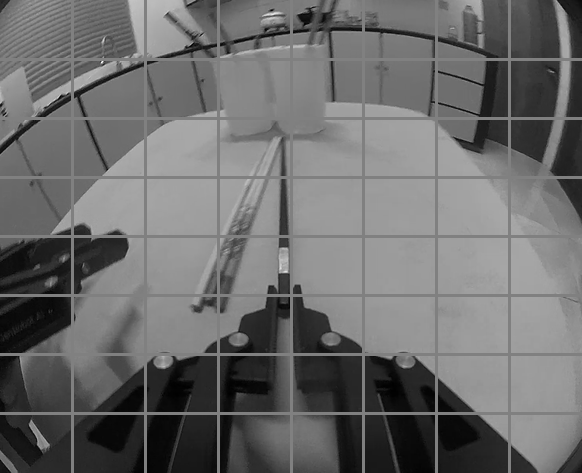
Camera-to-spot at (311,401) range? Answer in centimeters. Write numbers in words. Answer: Nine centimetres.
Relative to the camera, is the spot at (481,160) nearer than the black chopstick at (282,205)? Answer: No.
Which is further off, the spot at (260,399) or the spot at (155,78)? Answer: The spot at (155,78).
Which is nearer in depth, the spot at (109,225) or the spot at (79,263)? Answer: The spot at (79,263).
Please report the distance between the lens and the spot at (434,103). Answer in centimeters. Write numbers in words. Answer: One hundred twenty-five centimetres.
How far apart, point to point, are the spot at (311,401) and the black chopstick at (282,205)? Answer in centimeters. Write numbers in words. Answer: Fourteen centimetres.
